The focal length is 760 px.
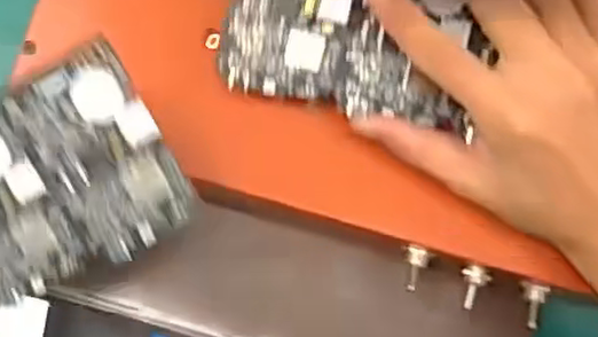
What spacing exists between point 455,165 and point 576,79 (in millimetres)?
60

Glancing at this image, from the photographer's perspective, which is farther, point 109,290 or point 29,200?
point 109,290

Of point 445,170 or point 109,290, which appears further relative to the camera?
point 109,290

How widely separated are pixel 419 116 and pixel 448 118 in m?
0.012

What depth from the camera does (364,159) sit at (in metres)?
0.372

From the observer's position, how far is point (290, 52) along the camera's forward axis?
35.4cm

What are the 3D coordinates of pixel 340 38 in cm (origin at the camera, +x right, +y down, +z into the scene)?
(1.9, -6.0, 35.6)

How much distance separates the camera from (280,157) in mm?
370

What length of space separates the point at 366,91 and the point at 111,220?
0.131 metres

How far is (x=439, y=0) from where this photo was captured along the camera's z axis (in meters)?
0.361

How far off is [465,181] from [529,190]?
0.083ft

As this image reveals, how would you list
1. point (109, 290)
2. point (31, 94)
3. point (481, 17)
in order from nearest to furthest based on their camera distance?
point (31, 94), point (481, 17), point (109, 290)

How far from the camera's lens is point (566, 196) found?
34.3cm

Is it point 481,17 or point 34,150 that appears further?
point 481,17

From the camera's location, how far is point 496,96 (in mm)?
330

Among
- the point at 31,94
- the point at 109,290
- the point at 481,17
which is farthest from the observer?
the point at 109,290

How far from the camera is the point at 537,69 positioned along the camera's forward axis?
1.079 feet

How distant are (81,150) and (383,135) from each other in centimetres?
13.6

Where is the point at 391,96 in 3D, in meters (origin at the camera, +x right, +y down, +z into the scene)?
(0.041, -0.033, 0.362)

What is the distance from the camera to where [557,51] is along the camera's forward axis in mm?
331

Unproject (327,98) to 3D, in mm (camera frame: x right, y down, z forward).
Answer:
(12, -33, 359)

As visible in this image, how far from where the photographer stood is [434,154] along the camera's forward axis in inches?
13.83
